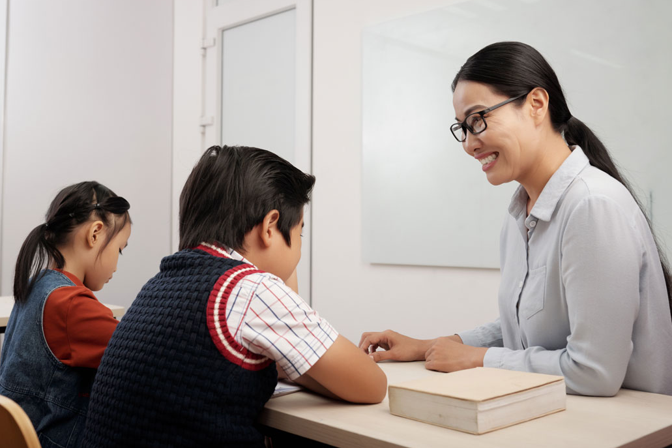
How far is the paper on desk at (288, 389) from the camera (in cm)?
118.9
